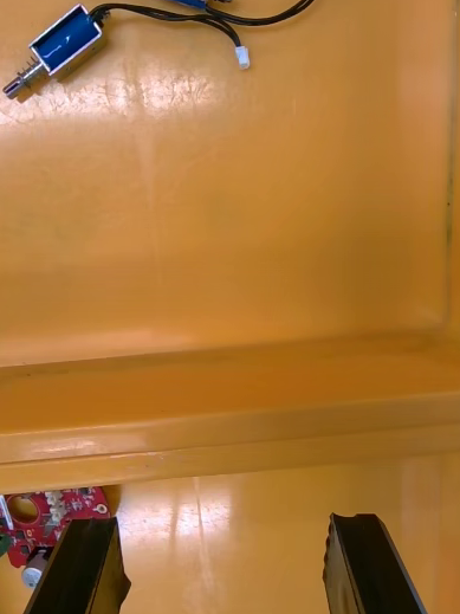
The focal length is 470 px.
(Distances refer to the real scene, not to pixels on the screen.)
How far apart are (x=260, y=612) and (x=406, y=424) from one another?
0.19m

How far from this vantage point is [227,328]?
0.25 m

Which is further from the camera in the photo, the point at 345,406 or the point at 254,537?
the point at 254,537

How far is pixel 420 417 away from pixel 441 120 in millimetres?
143

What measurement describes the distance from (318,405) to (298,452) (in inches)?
0.92

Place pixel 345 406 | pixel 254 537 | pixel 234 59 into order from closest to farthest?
pixel 345 406, pixel 234 59, pixel 254 537

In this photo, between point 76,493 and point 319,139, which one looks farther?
point 76,493

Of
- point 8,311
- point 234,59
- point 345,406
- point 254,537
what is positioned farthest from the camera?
point 254,537

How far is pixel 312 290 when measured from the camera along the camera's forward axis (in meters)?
0.25

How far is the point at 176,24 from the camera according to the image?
21.2 cm

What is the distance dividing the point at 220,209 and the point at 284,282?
0.164ft

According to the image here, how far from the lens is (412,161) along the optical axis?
9.09 inches

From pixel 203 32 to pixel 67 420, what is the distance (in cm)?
18.6

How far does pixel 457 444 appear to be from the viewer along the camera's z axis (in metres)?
0.20

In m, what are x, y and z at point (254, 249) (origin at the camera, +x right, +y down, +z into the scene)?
(0.013, -0.030, 0.240)

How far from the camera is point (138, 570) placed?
29.2cm

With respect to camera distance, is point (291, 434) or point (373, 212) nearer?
point (291, 434)

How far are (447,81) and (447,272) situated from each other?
0.09 metres

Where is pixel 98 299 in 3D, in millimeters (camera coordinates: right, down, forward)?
(-69, -4, 245)

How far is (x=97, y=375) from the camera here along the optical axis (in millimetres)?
241

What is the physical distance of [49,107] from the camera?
8.65 inches

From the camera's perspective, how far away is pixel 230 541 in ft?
0.94

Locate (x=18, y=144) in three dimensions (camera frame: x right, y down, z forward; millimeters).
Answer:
(-102, -78, 224)
